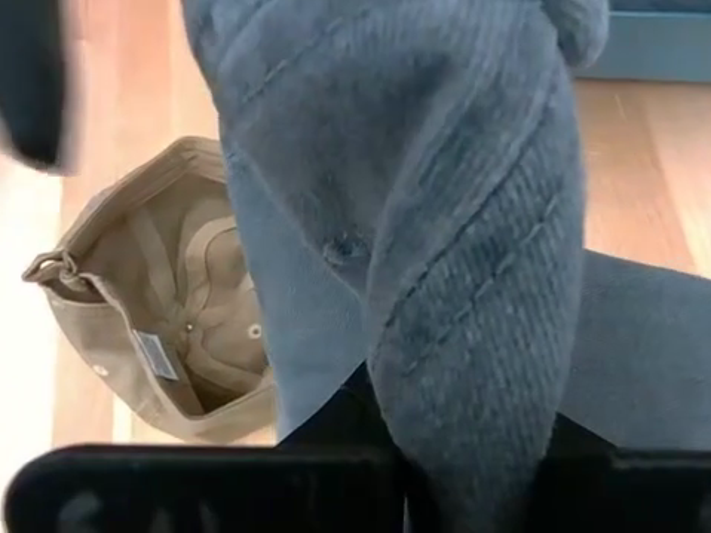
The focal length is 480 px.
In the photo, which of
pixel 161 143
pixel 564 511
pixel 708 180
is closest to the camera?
pixel 564 511

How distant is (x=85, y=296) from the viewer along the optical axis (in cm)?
28.9

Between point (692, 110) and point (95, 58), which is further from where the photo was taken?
point (95, 58)

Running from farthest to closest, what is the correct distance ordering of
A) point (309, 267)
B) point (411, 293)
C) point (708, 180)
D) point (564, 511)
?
point (708, 180) > point (309, 267) > point (411, 293) > point (564, 511)

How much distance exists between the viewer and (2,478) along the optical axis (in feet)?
1.08

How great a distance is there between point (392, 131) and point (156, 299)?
29.1 cm

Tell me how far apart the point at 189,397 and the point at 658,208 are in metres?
0.30

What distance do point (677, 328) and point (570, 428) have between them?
71mm

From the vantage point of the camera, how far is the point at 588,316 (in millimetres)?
116

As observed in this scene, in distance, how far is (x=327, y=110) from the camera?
0.07 metres

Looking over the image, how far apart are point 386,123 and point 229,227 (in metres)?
0.27

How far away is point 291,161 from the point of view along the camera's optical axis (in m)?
0.08

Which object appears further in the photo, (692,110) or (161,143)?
(161,143)

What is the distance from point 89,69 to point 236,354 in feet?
0.95

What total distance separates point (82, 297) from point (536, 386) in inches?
11.54

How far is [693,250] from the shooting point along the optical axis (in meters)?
0.27

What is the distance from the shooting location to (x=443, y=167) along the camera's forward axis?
65 millimetres

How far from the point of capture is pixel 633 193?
0.29m

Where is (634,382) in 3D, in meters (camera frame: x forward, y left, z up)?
(0.111, -0.066, -0.028)

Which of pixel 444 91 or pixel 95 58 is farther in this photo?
pixel 95 58

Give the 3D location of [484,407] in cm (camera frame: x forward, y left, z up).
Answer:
(6.1, -1.7, -1.8)

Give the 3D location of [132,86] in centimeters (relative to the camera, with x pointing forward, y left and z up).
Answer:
(39.6, 18.1, 14.6)

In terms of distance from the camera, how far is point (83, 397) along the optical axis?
332 mm
